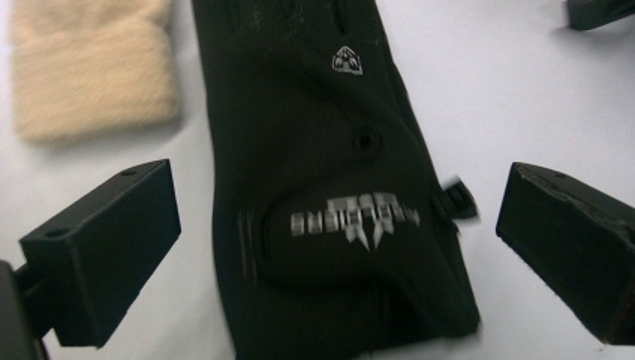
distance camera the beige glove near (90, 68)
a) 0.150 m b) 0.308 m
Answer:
a) 0.150 m
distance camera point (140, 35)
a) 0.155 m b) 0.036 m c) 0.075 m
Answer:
a) 0.155 m
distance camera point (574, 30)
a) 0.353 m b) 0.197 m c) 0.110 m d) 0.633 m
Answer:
b) 0.197 m
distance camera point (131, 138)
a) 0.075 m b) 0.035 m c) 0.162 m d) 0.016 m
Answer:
c) 0.162 m
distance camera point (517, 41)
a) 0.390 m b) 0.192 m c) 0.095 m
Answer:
b) 0.192 m
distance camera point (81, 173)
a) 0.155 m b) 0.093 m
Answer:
a) 0.155 m
